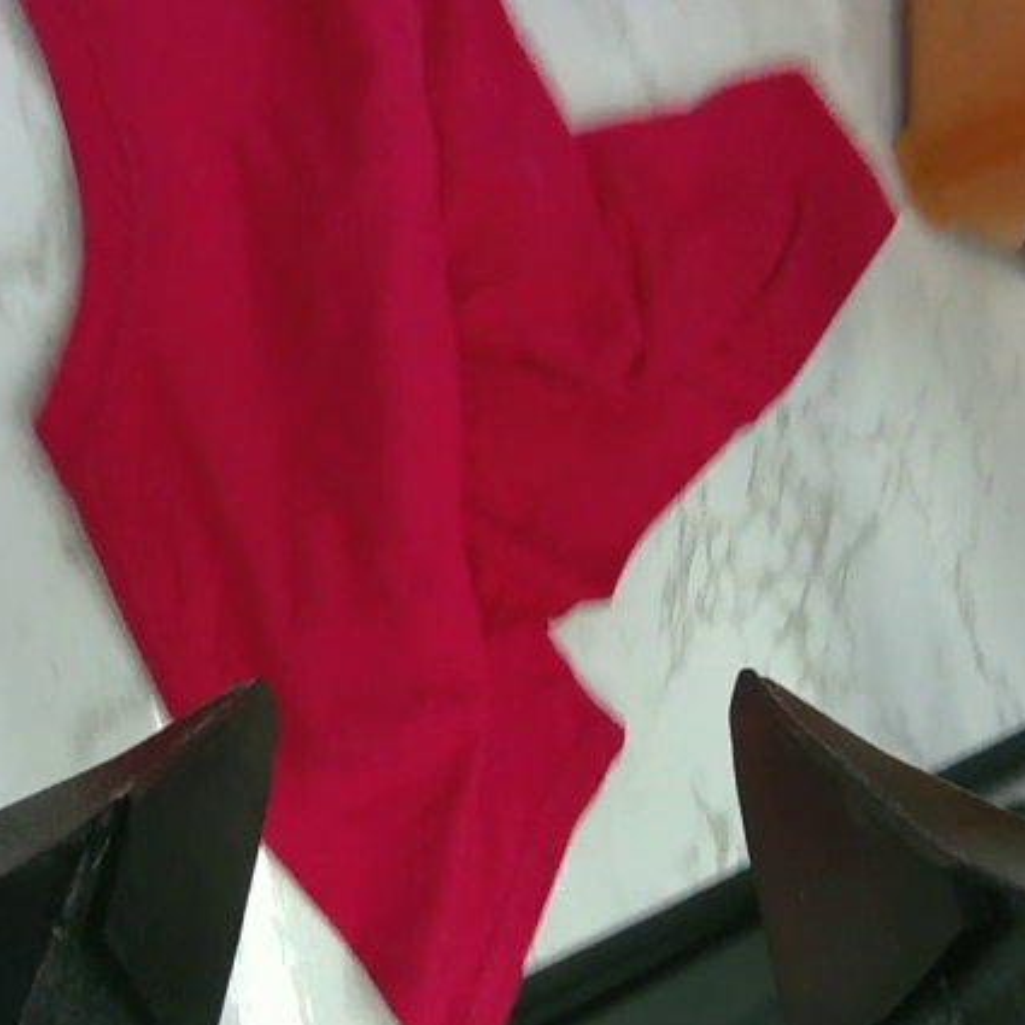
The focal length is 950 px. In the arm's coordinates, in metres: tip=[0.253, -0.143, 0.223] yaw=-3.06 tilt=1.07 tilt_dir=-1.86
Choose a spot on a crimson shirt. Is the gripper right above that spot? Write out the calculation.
Crimson shirt: pixel (348, 411)
Where the gripper would land: (164, 675)
Error right in the image ≈ 0.063 m
Error up in the image ≈ 0.098 m
Image right, in the arm's axes = (cos(yaw), sin(yaw)) = (cos(-3.06), sin(-3.06)) = (-0.997, -0.082)
Image up, in the arm's axes = (-sin(yaw), cos(yaw)) = (0.082, -0.997)
Move = error right × image right + error up × image up = 0.063 × (-0.997, -0.082) + 0.098 × (0.082, -0.997) = (-0.055, -0.103) m
New position = tip + move = (0.253, -0.143) + (-0.055, -0.103) = (0.198, -0.246) m
Distance to move = √((-0.055)² + (-0.103)²) = 0.117 m
Lined up (within 0.02 m)? 0.117 ≥ 0.02, so no
